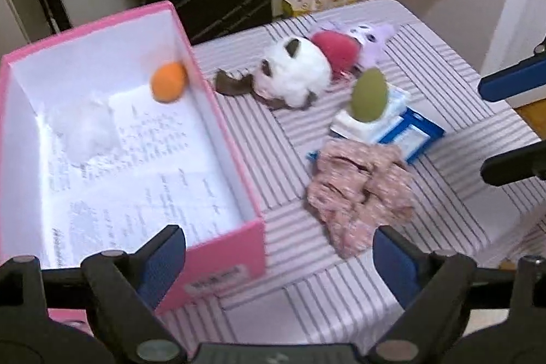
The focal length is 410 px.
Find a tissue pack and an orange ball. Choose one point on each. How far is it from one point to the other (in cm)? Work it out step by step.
Tissue pack: pixel (413, 134), depth ≈ 41.9 cm
Orange ball: pixel (168, 81), depth ≈ 45.3 cm
Offset in the image plane ≈ 27.6 cm
Depth offset = 45.3 − 41.9 = 3.4 cm
Straight-line distance = √(offset in the image plane² + depth offset²) = √(27.6² + 3.4²) = 27.8 cm
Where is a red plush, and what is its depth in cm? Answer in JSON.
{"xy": [334, 49], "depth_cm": 45.5}
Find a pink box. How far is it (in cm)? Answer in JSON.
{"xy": [217, 254], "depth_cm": 26.1}
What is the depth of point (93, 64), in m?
0.43
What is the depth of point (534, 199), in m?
0.38
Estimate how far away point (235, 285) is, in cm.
32.2
